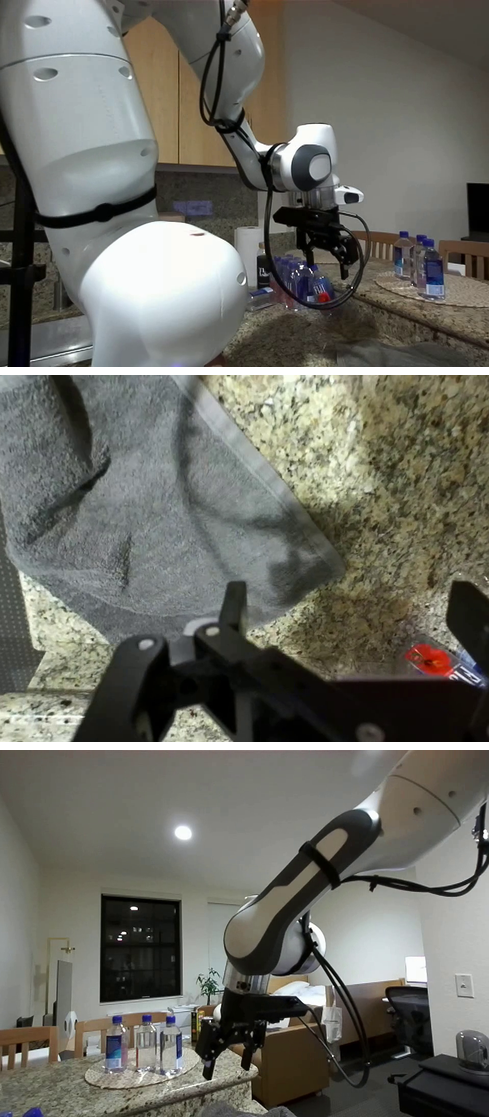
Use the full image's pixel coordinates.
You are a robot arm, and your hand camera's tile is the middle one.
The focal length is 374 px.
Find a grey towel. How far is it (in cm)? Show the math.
Position in the image: (145, 502)
Edges: (2, 512), (288, 486)
Span in the image = √((288 - 2)² + (512 - 486)²) = 287 px
Physical span ≈ 25.9 cm
Distance = focal length × physical span / span in the image = 374 × 25.9 / 287 = 33.8 cm
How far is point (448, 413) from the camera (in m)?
0.384
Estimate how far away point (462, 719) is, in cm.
8.3
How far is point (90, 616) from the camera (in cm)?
46.0
